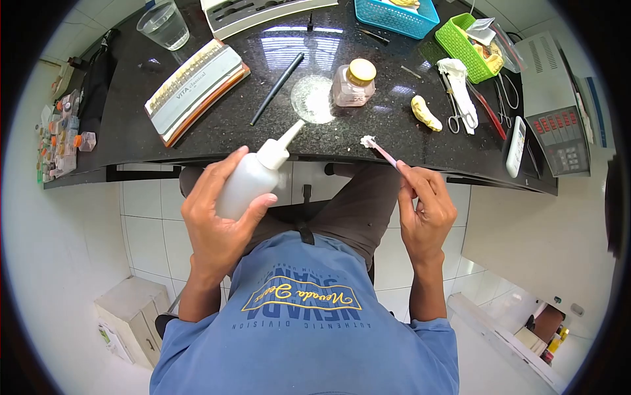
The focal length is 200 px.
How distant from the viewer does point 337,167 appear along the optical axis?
34.70 inches

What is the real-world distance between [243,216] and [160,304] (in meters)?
1.282

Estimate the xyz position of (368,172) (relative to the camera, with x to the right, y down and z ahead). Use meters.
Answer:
(0.164, -0.099, 0.576)

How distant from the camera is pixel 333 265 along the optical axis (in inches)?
14.51

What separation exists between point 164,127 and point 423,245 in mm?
372

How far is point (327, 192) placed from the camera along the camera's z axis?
1.033 meters

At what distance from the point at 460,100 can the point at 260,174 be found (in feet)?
1.142

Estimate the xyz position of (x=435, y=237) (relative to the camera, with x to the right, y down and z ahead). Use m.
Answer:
(0.151, 0.039, 0.214)

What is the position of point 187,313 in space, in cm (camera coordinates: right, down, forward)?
(-21.5, 18.4, 26.1)

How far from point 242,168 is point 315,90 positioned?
0.144 meters

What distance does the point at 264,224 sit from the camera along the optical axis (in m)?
0.616

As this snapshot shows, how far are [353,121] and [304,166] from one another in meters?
0.740

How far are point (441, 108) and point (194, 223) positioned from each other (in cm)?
37.5

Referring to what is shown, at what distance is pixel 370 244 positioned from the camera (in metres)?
0.524

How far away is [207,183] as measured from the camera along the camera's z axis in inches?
6.87

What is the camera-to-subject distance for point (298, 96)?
0.237 metres

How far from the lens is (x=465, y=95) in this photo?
0.242m

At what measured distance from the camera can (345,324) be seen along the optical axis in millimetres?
214
